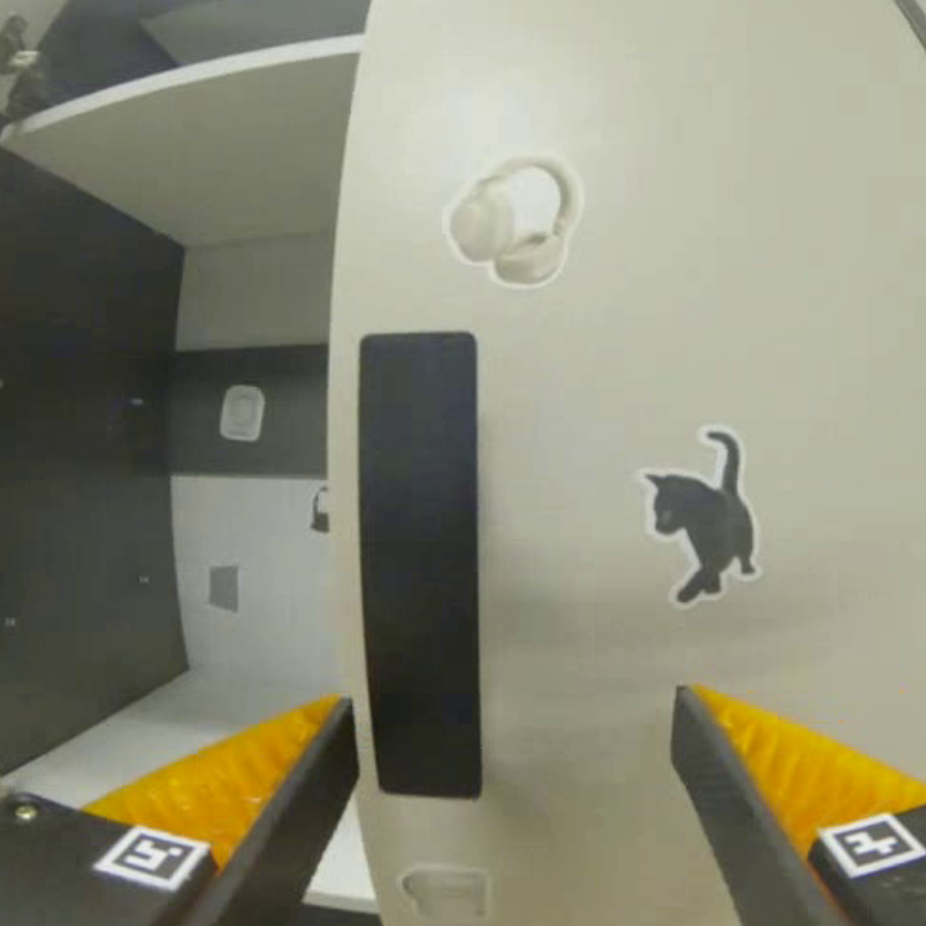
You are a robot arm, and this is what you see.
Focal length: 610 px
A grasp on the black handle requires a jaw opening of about 2.9 cm.
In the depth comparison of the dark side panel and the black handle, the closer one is the black handle.
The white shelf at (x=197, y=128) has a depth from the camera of 27.8 cm.
